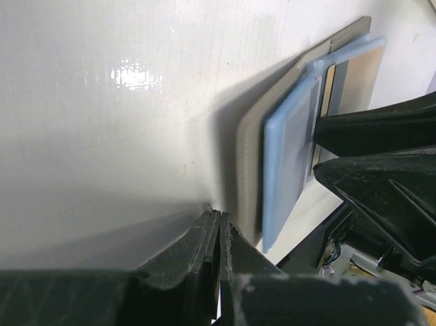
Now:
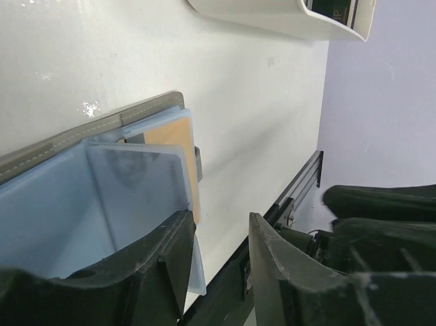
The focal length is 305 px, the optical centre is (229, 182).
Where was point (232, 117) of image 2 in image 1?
[377, 79]
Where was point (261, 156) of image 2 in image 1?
hidden
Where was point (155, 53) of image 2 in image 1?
out of view
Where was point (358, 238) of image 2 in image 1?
moved
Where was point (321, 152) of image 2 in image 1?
hidden
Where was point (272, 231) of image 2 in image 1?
on the gripper
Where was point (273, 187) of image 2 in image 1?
hidden
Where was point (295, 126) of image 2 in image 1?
hidden
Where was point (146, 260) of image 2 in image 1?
on the gripper
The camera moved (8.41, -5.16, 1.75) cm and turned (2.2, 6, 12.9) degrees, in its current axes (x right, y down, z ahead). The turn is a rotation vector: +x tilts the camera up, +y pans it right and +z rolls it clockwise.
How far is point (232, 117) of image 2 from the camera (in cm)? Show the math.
Same point in image 1: (377, 79)
Lens distortion: small
With the camera's turn undone = (377, 79) rotated by (-2.2, -6, -12.9) degrees = (314, 70)
Disparity in x = 314 - 232 = 82 px
Pixels from centre = 314 - 229 = 85 px
Depth = (focal length * move right - pixels from centre * move ahead) / disparity = (305 * 8.41 - 85 * 1.75) / 82 = (2565.05 - 148.75) / 82 = 2416.3 / 82 = 29.5 cm
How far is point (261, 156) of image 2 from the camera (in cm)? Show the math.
Same point in image 1: hidden, so can't triangulate
Depth by eye ≈ 37.7 cm
